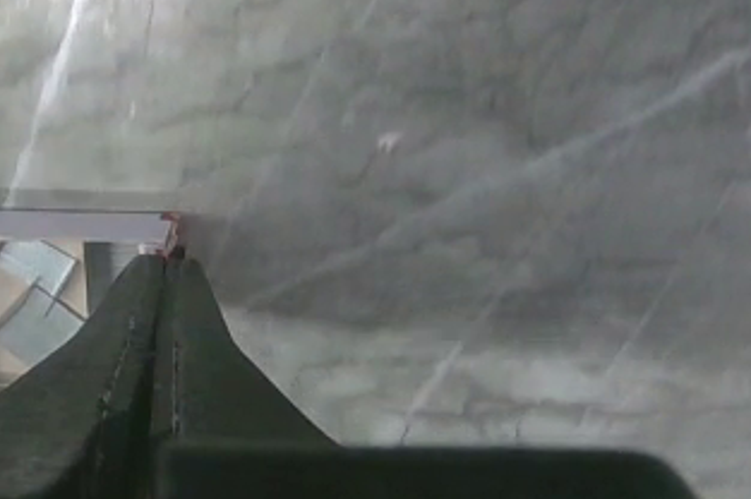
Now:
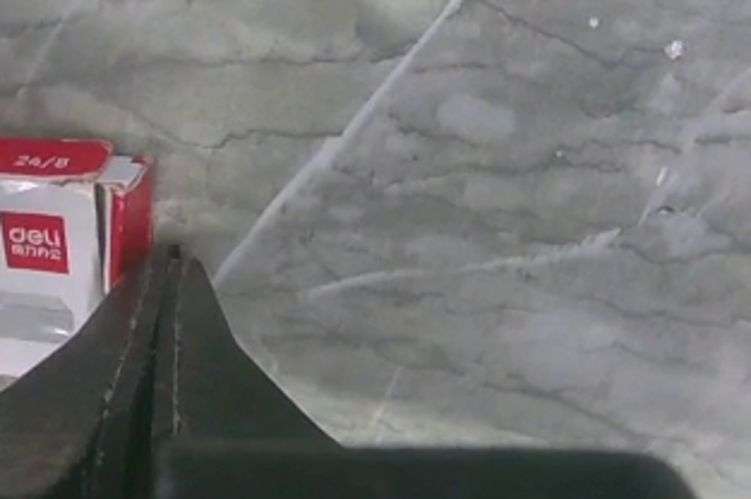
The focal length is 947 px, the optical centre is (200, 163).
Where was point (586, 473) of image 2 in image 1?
on the gripper
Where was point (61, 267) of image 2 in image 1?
out of view
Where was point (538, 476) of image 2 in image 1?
on the gripper
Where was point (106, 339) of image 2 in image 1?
on the gripper
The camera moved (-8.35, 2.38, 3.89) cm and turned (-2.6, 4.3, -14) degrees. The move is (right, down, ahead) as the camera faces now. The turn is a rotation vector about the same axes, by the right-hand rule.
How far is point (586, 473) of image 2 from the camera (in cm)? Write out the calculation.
Same point in image 1: it moves with the camera, so can't triangulate
Depth ~ 3.3 cm
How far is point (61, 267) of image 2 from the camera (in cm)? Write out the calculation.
Same point in image 1: out of view, so can't triangulate
Depth ~ 14.2 cm
